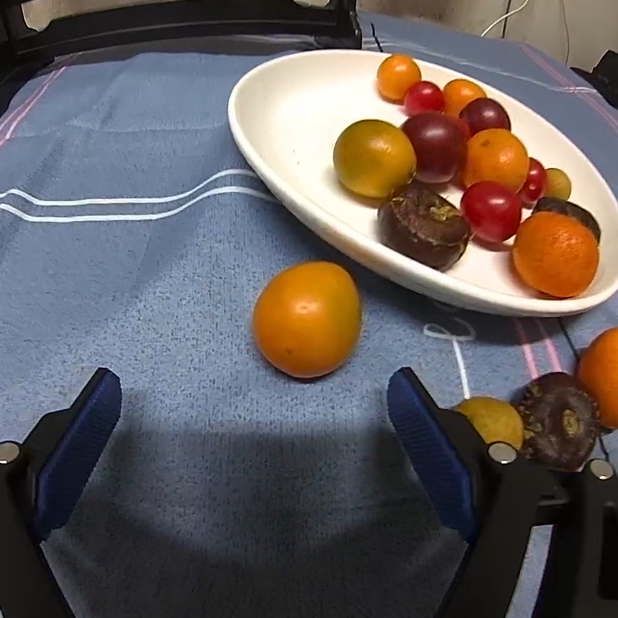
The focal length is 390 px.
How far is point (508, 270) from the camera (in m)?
0.16
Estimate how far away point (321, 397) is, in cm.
12.9
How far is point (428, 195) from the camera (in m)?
0.15
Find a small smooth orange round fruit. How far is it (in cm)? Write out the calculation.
Location: (306, 316)
Opposite edges: (306, 262), (306, 378)
Span in pixels = 378 - 262 = 116 px
True span: about 3.8 cm
Depth = focal length * true span / span in pixels = 390 * 3.8 / 116 = 12.8 cm
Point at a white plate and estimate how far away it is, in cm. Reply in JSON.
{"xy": [289, 110], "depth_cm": 23.2}
